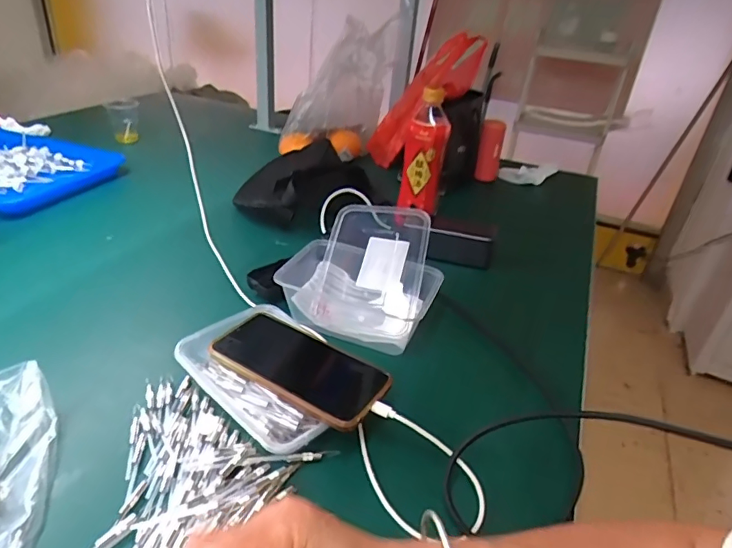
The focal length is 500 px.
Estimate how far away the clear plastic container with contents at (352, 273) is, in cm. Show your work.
Opposite edges: (273, 280), (442, 280)
Actual size ≈ 20.1 cm
Size in pixels = 442 - 273 = 169 px
Distance = focal length · actual size / size in pixels = 500 · 20.1 / 169 = 59.5 cm
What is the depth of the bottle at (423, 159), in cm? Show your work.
Opposite edges: (437, 87), (414, 208)
Actual size ≈ 18.9 cm
Size in pixels = √((437 - 414)² + (208 - 87)²) = 123 px
Distance = focal length · actual size / size in pixels = 500 · 18.9 / 123 = 76.8 cm
